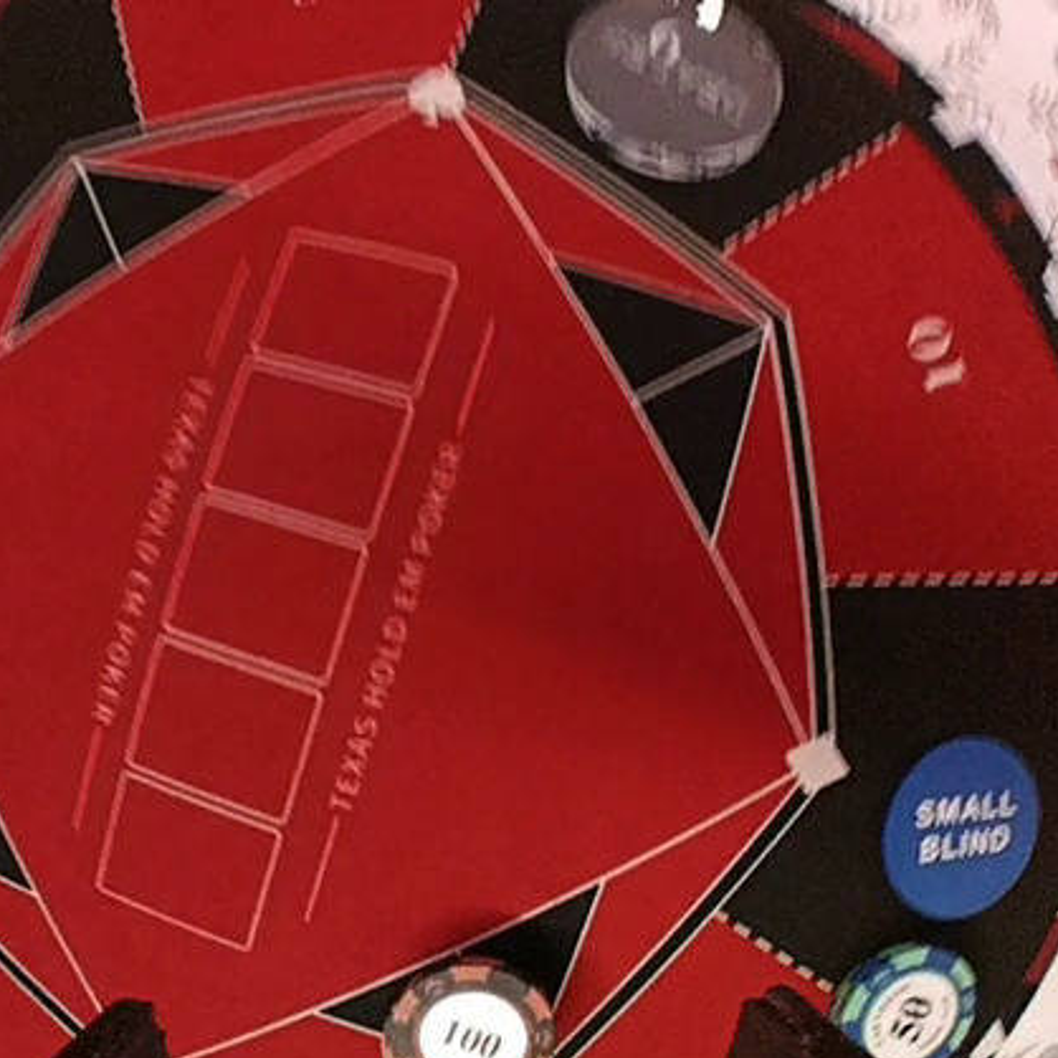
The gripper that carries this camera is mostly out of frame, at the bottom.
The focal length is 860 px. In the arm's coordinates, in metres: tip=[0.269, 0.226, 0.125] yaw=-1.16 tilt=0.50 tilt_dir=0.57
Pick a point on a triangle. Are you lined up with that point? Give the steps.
Triangle: at (697, 418)
Spot straight below the gripper: (488, 841)
Offset right in the image ≈ 0.055 m
Offset up in the image ≈ 0.101 m
Image right, in the arm's axes = (cos(yaw), sin(yaw)) = (cos(-1.16), sin(-1.16)) = (0.399, -0.917)
Image up, in the arm's axes = (-sin(yaw), cos(yaw)) = (0.917, 0.399)
Move = offset right · image right + offset up · image up = 0.055 · (0.399, -0.917) + 0.101 · (0.917, 0.399) = (0.115, -0.010) m
Target = tip + move = (0.269, 0.226) + (0.115, -0.010) = (0.384, 0.216) m
Distance to move = √(0.115² + (-0.010)²) = 0.115 m
Lined up (within 0.02 m)? 0.115 ≥ 0.02, so no
